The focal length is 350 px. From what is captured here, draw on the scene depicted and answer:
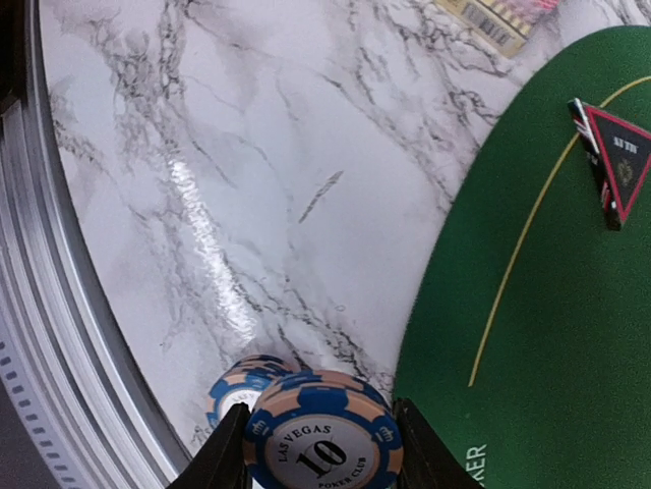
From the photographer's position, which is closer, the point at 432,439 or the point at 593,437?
the point at 432,439

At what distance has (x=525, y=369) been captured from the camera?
14.5 centimetres

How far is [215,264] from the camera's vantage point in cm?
15.3

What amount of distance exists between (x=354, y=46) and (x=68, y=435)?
0.933 ft

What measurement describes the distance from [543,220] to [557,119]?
0.171 feet

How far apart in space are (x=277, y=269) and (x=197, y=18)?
0.442 feet

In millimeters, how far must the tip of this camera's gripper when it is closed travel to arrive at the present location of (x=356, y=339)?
60

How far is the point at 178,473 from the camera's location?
0.162 metres

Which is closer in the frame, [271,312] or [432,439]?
[432,439]

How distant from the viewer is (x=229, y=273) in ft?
0.503

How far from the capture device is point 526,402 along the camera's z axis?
0.145 meters

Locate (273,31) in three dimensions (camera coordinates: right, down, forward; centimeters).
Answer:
(-2.1, -10.1, 14.7)

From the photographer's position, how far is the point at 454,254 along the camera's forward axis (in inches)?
5.70

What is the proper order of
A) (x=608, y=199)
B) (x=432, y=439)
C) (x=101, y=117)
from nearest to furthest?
1. (x=432, y=439)
2. (x=608, y=199)
3. (x=101, y=117)

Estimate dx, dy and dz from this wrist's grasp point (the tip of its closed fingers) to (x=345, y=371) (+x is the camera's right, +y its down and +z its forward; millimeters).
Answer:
(11, 7, 58)

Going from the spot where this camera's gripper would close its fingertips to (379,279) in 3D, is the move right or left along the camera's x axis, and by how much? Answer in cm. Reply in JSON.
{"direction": "right", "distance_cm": 2.6}

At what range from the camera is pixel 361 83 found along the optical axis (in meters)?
0.146

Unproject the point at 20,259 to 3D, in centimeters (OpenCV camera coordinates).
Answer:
(-18.4, 1.1, 16.3)

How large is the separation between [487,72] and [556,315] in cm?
12.3

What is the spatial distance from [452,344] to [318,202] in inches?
3.45

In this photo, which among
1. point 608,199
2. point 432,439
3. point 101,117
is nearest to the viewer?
point 432,439

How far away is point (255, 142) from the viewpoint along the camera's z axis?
0.492 feet

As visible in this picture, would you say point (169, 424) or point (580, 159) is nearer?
point (580, 159)

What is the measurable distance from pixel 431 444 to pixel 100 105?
20.5 cm

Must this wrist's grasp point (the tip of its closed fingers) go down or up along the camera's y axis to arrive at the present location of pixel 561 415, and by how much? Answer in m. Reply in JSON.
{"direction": "down", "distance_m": 0.043}

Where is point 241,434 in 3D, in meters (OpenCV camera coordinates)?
(-0.019, 0.049, 0.079)

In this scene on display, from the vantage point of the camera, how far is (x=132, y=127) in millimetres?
153
